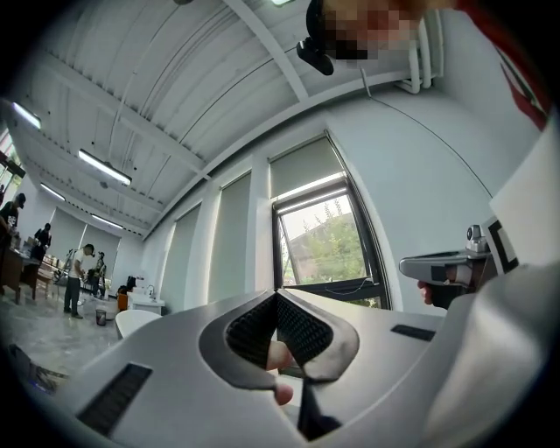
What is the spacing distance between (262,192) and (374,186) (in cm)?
88.3

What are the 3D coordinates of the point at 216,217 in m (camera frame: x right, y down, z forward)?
(-0.839, -0.093, 1.711)

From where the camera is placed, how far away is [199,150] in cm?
161.5

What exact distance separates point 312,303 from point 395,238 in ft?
2.123

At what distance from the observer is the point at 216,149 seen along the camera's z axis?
1.647m

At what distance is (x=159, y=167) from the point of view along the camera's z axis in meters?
1.708

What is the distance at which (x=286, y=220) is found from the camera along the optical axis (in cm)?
137.5

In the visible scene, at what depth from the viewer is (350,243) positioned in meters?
1.051

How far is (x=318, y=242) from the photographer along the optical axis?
3.887 ft

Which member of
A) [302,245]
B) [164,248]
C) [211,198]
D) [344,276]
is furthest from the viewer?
[164,248]

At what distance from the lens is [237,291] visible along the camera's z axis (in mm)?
1103

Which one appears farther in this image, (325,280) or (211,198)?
(211,198)

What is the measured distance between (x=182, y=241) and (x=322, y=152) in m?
2.593

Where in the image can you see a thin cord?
(359, 289)

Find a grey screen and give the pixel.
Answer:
[305,166]

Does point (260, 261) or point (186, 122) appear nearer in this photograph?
point (260, 261)

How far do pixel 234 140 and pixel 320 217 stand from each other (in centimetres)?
148.9

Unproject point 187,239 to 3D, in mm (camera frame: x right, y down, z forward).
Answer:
(-1557, 261, 2020)

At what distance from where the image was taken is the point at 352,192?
36.59 inches
